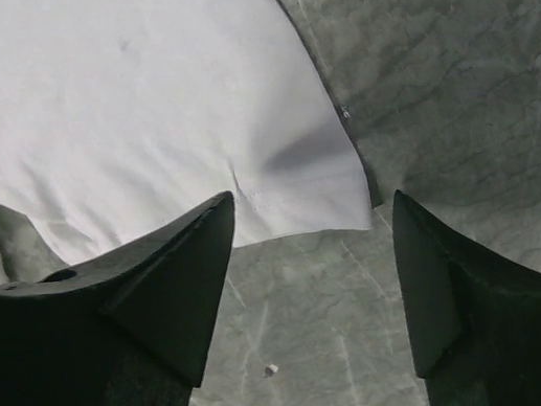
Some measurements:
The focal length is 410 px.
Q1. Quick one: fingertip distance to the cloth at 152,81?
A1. 77 mm

